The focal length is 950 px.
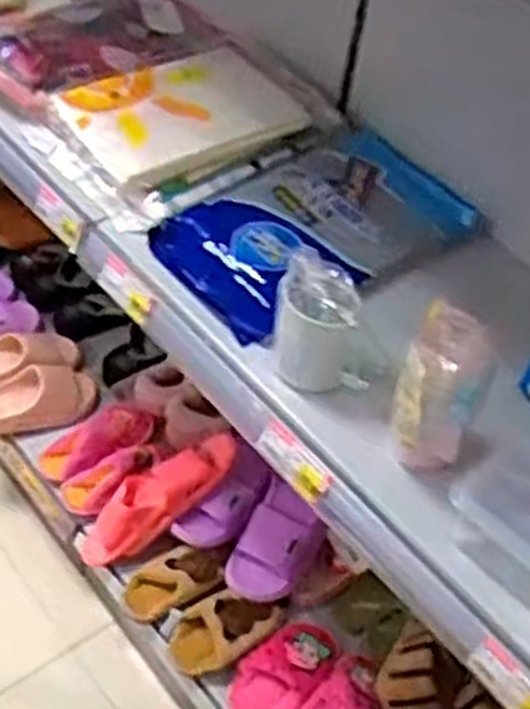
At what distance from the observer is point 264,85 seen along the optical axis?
114.0 cm

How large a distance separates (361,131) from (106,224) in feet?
1.056

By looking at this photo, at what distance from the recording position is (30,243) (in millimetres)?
1695

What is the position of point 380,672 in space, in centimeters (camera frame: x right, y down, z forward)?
(15.3, 42.2, 125.6)

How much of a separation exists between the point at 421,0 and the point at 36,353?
2.680 ft

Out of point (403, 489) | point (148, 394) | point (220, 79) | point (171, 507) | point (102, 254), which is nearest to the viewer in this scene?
point (403, 489)

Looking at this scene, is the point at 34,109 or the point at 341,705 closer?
the point at 34,109

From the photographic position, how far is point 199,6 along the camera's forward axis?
132.4 centimetres

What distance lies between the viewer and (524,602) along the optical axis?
800mm

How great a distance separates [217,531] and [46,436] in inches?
12.38

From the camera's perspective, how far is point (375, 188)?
42.70 inches

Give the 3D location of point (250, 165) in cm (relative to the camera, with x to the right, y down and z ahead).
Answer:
(-1.7, -21.3, 108.9)

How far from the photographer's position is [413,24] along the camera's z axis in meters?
1.096

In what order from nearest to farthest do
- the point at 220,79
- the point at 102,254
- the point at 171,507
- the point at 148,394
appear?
1. the point at 102,254
2. the point at 220,79
3. the point at 171,507
4. the point at 148,394

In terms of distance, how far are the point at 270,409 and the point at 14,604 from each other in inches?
30.90

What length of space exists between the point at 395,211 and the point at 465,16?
0.686 feet

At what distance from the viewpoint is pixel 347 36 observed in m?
1.189

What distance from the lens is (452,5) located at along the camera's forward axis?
3.362ft

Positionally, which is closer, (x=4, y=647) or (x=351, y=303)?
(x=351, y=303)

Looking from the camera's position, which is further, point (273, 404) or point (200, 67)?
point (200, 67)

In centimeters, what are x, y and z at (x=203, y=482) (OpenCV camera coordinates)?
(-8.9, 18.4, 136.0)

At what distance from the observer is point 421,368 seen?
2.545 feet

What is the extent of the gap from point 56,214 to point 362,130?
36.9 cm
